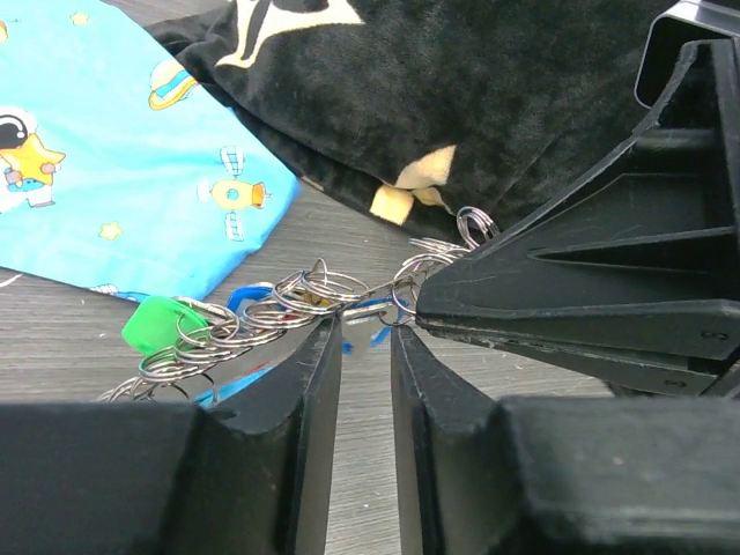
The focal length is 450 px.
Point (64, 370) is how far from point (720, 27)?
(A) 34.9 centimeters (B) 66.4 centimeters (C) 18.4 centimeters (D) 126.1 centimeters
(A) 34.9 centimeters

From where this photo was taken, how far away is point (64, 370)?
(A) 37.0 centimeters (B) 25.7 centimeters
(B) 25.7 centimeters

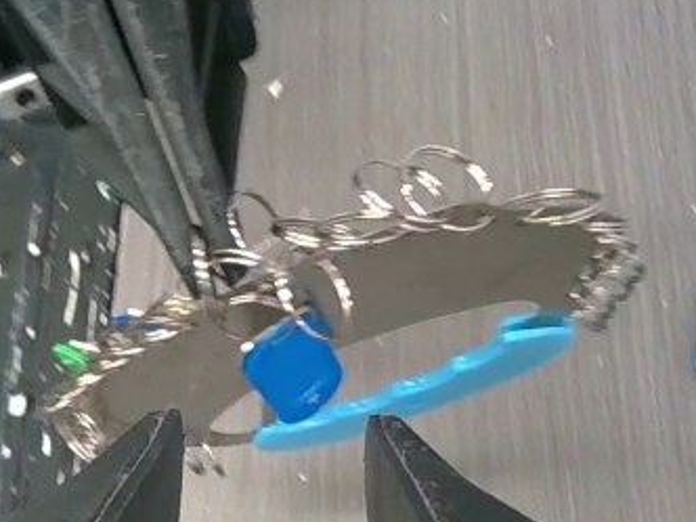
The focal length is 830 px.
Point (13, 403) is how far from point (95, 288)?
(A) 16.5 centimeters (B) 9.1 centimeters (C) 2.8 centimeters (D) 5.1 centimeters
(B) 9.1 centimeters

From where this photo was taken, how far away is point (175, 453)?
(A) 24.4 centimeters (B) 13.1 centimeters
(B) 13.1 centimeters

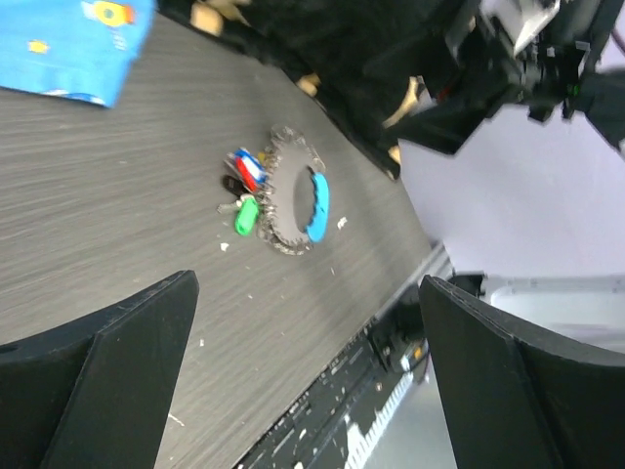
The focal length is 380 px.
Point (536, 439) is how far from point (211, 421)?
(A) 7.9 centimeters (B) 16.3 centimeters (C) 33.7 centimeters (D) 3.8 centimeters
(C) 33.7 centimeters

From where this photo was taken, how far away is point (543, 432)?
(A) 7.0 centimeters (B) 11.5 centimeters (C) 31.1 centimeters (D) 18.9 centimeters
(A) 7.0 centimeters

